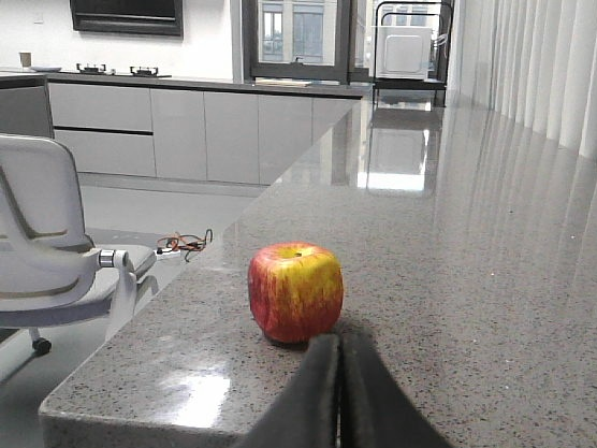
Q1. Could you tell me the width of the apple? A rough figure will do. Write numbers in words.
A1. three inches

Q2. How far from the camera would you say the apple is? A rough figure will do. Write numbers in words.
A2. fourteen inches

